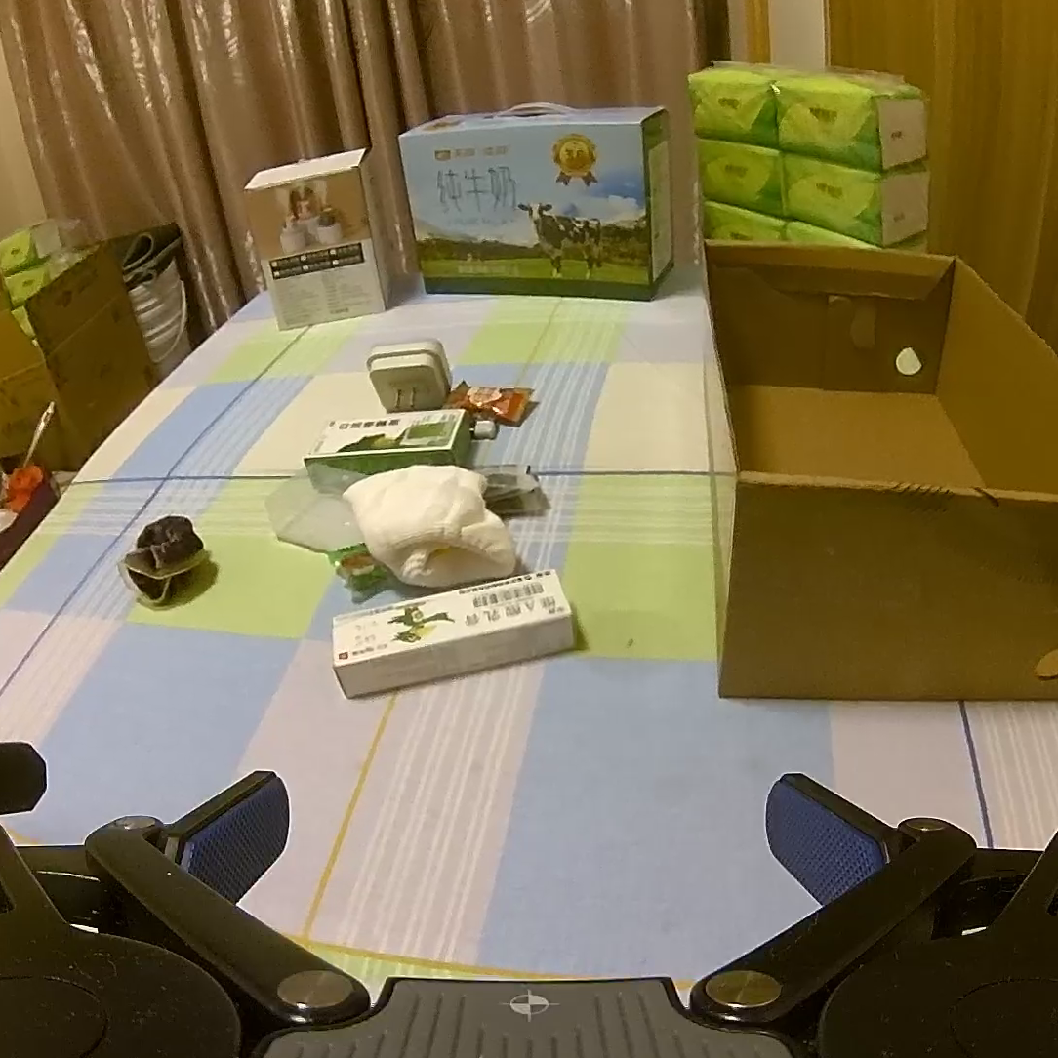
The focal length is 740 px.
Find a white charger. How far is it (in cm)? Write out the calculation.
Pixel: (411, 374)
Opposite edges: (370, 382), (450, 373)
Size in pixels = sqrt((450 - 370)^2 + (382 - 373)^2) = 81 px
Actual size: about 6.5 cm
Distance from the camera = focal length * actual size / size in pixels = 740 * 6.5 / 81 = 59.4 cm
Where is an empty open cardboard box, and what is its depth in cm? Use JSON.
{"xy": [912, 496], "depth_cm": 25.4}
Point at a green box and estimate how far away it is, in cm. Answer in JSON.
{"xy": [389, 442], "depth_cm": 51.0}
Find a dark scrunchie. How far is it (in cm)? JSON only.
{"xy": [167, 556], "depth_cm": 44.2}
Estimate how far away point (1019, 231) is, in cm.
67.4
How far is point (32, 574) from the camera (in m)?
0.507
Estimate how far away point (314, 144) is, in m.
1.401
